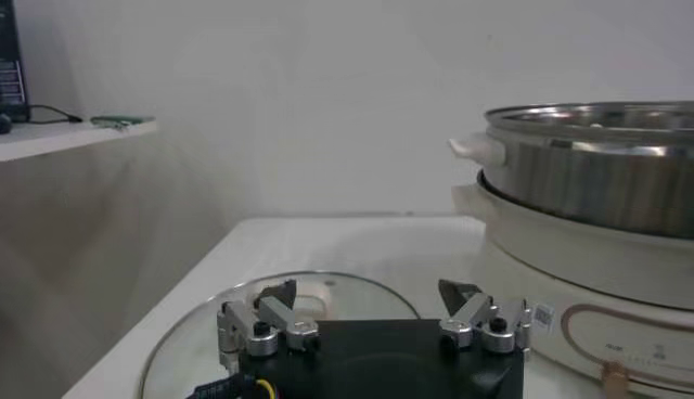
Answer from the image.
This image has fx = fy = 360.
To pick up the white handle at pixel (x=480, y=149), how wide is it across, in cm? 4.7 centimetres
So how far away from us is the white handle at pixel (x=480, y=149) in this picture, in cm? 33.7 centimetres
